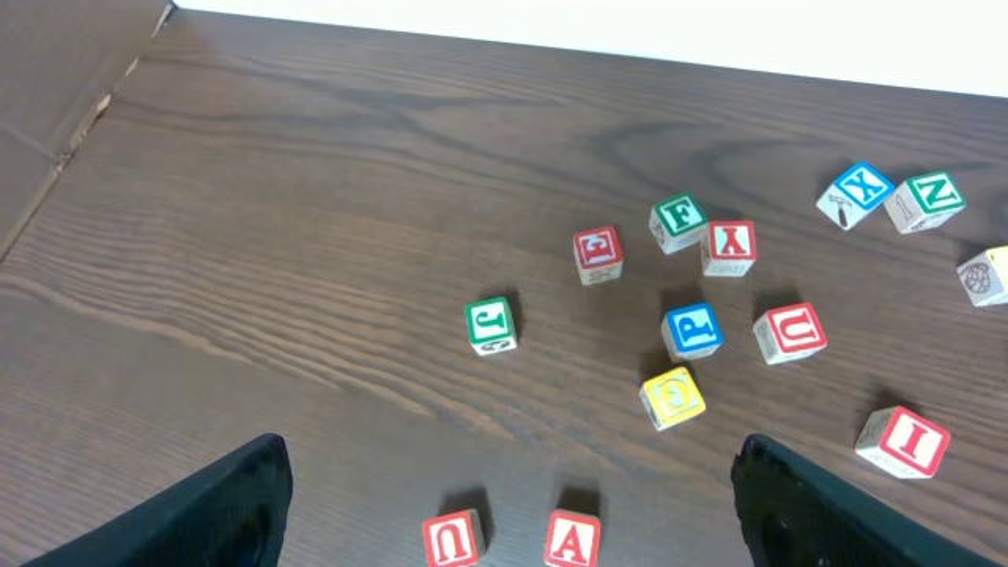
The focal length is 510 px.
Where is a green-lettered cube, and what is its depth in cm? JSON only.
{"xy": [489, 314], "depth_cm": 36.1}
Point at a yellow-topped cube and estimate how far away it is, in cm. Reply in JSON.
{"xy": [670, 394], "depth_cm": 32.5}
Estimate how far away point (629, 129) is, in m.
0.435
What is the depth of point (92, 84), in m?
0.524
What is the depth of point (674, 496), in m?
0.330
